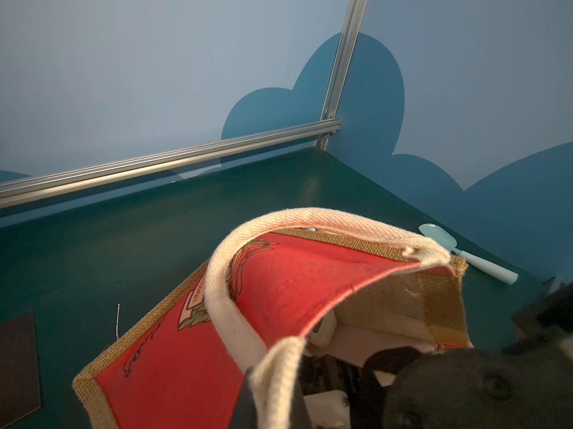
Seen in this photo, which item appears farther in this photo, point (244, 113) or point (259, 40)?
point (244, 113)

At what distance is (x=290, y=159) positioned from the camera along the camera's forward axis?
79.8 centimetres

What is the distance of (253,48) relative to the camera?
60.5 cm

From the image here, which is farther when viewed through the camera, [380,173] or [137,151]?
[380,173]

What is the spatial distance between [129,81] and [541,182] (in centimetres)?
89.9

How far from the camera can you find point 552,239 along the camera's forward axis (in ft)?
1.953

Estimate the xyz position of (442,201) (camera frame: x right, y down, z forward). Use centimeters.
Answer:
(44.2, -3.1, 72.8)

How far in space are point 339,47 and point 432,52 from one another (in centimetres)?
26.2

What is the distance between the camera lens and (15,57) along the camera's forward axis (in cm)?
34.8

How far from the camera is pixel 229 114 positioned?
0.652 meters

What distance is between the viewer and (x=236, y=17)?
54.4cm

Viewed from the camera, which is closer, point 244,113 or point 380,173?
point 244,113

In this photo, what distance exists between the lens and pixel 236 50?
0.582 meters

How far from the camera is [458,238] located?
2.183ft

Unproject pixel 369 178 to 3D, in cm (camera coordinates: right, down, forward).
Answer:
(28.4, -11.4, 87.8)

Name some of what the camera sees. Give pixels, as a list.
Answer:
- canvas bag (298, 289)

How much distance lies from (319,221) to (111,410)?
27.4 cm

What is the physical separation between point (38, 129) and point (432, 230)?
2.840 feet
